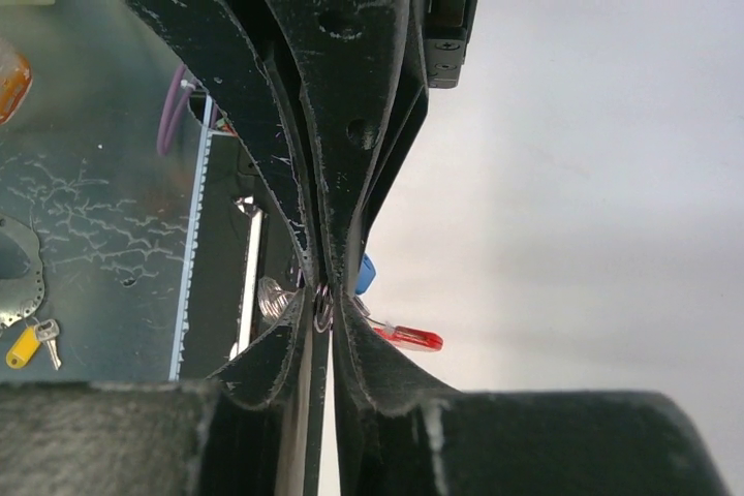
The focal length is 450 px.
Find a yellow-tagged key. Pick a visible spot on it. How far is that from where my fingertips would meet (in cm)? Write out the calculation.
Where the fingertips would meet: pixel (321, 298), depth ≈ 14.9 cm
Yellow-tagged key: pixel (25, 346), depth ≈ 46.9 cm
Ahead = object depth - fingertip depth = 46.9 - 14.9 = 32.0 cm
Right of the fingertips ≈ -31.8 cm
Down from the fingertips ≈ 8.8 cm
Total distance = √(ahead² + right² + down²) = √(32.0² + (-31.8)² + 8.8²) = 46.0 cm
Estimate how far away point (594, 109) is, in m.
0.51
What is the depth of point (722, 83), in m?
0.51
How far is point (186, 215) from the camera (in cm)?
49.4
